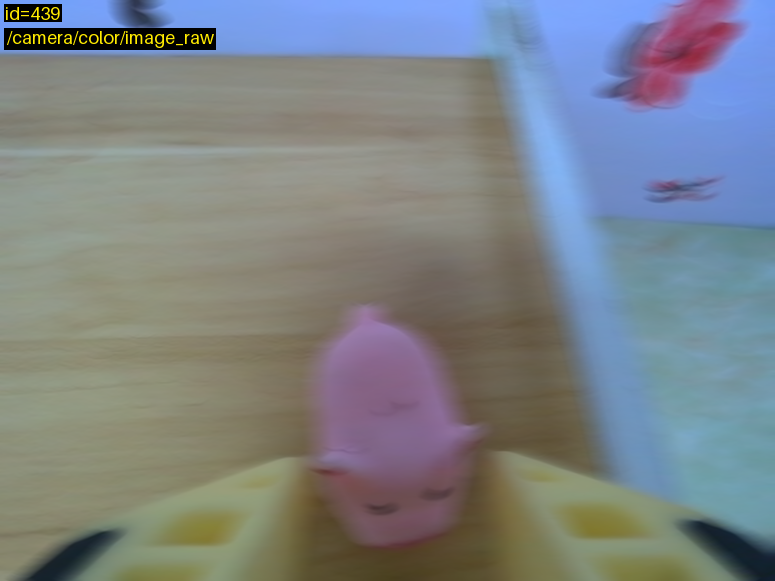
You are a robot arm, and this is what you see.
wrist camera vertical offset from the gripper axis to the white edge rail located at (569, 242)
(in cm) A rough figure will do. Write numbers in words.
Up: three centimetres
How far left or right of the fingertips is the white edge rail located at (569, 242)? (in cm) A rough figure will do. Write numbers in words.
Right: four centimetres
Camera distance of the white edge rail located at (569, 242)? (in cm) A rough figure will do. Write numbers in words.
Twelve centimetres
